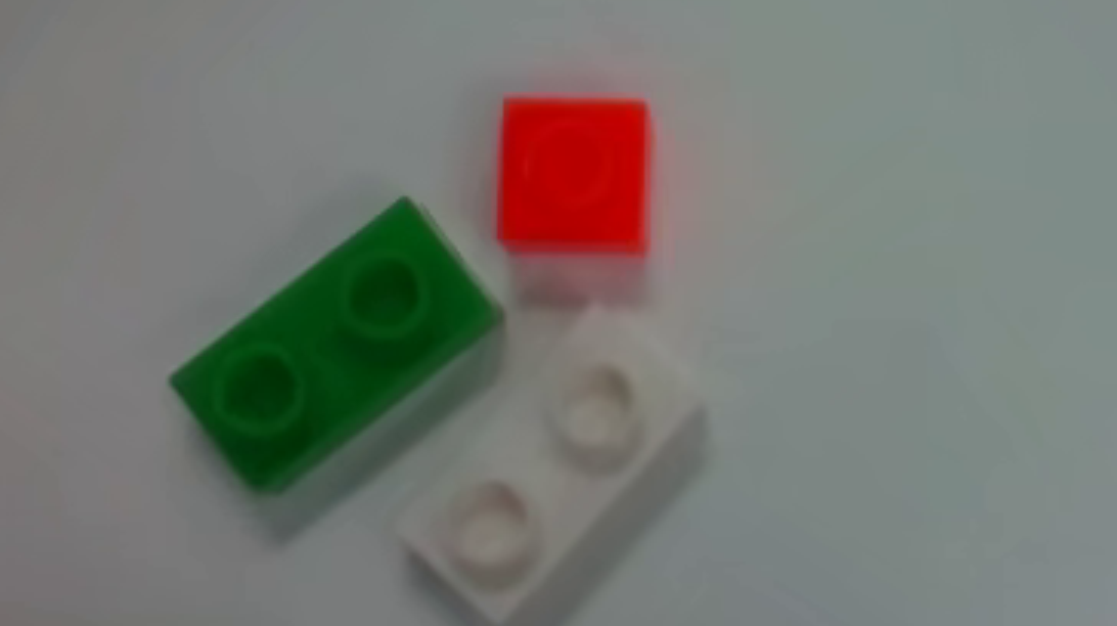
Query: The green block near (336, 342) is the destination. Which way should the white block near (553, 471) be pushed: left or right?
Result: left
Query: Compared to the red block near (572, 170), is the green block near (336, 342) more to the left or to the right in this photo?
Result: left
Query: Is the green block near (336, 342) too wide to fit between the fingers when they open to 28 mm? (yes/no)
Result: no
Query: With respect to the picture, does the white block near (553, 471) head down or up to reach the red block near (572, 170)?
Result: up
